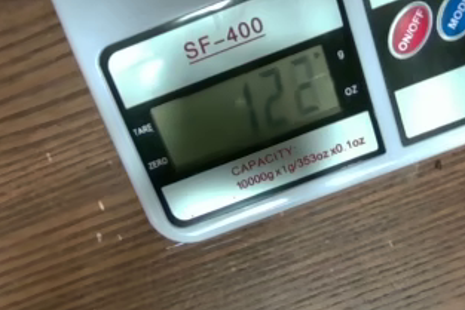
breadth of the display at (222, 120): 0.020 m
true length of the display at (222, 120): 0.051 m
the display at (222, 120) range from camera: 0.139 m
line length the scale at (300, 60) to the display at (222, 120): 0.028 m
